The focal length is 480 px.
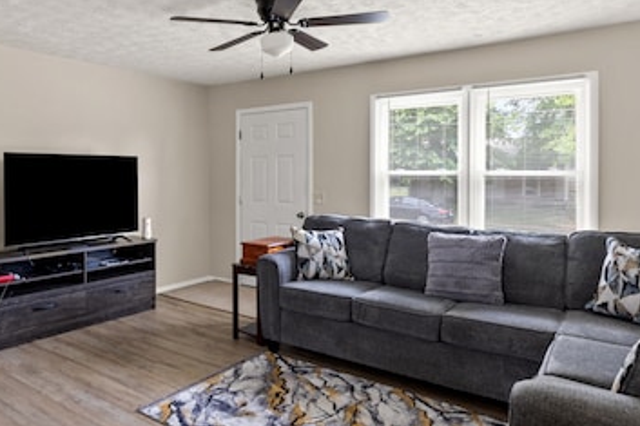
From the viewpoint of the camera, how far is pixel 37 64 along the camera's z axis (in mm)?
3830

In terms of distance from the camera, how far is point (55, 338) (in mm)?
3643

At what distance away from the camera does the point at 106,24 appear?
3.17m

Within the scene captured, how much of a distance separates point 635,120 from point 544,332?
202 centimetres

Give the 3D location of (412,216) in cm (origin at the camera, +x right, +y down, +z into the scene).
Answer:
(84, 2, 483)

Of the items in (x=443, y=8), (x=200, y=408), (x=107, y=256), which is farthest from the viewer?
(x=107, y=256)

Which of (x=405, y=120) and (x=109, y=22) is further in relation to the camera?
(x=405, y=120)

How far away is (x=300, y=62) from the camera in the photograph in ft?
15.4

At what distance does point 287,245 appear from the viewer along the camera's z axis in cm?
403

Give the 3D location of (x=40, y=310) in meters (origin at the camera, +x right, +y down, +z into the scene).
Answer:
(-2.25, 0.79, 3.56)

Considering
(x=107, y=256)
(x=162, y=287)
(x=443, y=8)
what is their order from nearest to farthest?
(x=443, y=8) → (x=107, y=256) → (x=162, y=287)

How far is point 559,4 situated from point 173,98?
3812 mm

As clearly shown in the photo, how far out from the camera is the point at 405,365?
10.5 feet

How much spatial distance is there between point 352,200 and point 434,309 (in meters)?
2.08

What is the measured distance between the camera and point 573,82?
4106 millimetres

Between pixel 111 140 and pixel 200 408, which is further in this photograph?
pixel 111 140

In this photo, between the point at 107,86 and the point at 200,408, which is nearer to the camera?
the point at 200,408

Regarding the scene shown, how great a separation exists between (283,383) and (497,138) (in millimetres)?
2780

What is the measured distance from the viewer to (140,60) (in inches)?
170

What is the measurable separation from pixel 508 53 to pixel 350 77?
1.43 m

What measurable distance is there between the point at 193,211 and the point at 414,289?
3.14 meters

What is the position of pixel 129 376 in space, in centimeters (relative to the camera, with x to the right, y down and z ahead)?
(-127, 108, 307)

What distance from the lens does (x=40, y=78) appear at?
3.87 m
